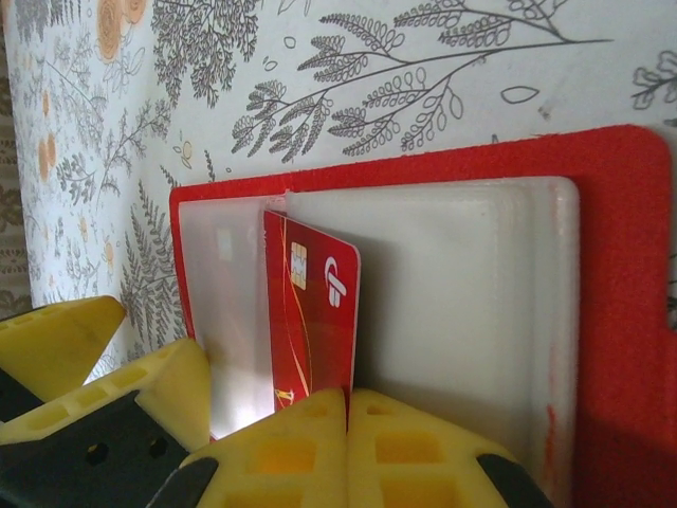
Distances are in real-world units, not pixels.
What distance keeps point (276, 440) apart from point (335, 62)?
0.088 m

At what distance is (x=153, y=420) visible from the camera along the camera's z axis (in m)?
0.124

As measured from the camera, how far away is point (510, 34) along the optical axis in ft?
0.242

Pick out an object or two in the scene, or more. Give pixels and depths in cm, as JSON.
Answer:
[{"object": "card holder", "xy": [625, 266], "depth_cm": 6.2}, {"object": "credit card", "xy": [312, 318], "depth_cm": 10.5}]

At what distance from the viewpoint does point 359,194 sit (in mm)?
96

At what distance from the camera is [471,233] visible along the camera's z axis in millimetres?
75

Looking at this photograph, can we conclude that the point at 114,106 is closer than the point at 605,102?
No

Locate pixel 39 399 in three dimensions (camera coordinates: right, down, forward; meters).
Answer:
(-0.150, 0.072, 0.203)

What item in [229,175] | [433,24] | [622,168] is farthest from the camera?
[229,175]

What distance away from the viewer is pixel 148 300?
21.4 cm

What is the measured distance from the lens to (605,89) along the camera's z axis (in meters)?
0.064

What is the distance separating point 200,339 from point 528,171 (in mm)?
139

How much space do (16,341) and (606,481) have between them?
9.32 inches

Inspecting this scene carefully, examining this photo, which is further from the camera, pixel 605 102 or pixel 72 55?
pixel 72 55

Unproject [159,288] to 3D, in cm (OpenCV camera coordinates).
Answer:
(-8.9, 1.7, 20.2)

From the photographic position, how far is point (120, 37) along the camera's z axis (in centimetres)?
21.0

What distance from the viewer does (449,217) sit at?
0.078m

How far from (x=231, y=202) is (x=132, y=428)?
0.244ft
